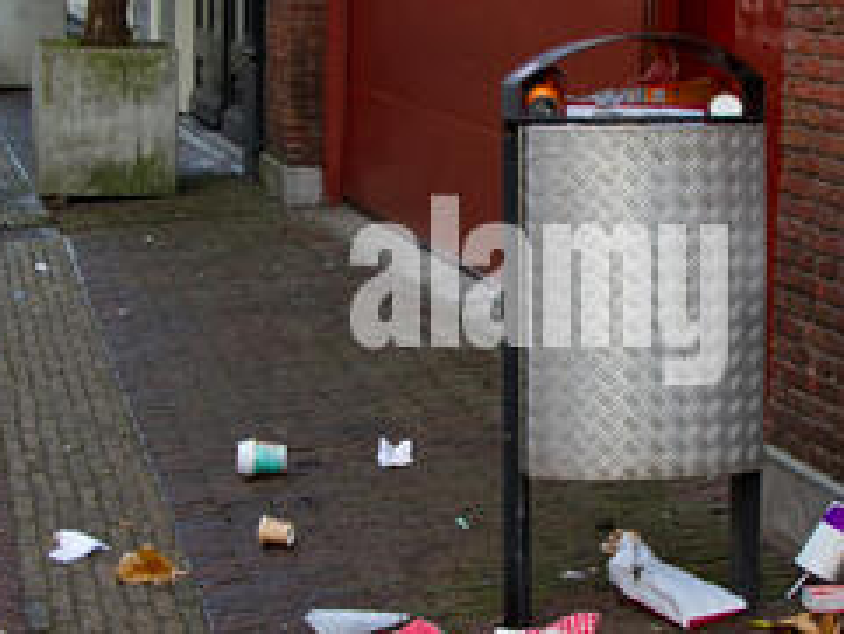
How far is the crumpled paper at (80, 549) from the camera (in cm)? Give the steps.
Edge pixels: (51, 540), (106, 549)
Real size ≈ 14.8 cm
Size in the image = √((106 - 51)² + (549 - 540)²) = 56 px
Focal length ≈ 2130 px
Distance from the camera = focal length × real size / size in the image = 2130 × 14.8 / 56 = 562.9 cm
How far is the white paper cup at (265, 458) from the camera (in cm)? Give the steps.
Edge pixels: (236, 458), (288, 458)
Real size ≈ 15.9 cm
Size in the image = 288 - 236 = 52 px
Distance from the camera = focal length × real size / size in the image = 2130 × 15.9 / 52 = 651.3 cm
